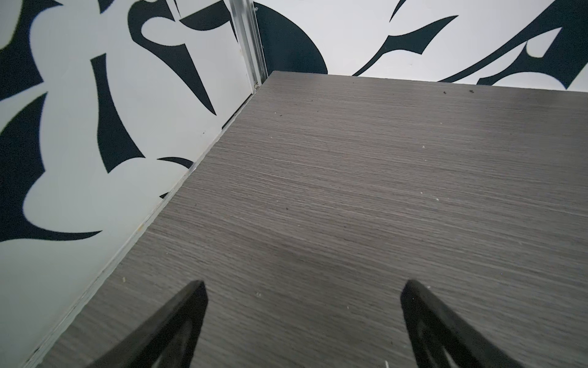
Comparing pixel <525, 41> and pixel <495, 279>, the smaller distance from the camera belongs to pixel <495, 279>.
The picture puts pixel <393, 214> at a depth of 8.1 inches.
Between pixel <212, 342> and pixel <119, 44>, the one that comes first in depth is pixel <212, 342>.
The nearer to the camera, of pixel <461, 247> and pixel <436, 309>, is pixel <436, 309>.
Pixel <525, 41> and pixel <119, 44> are 21.7 inches apart.
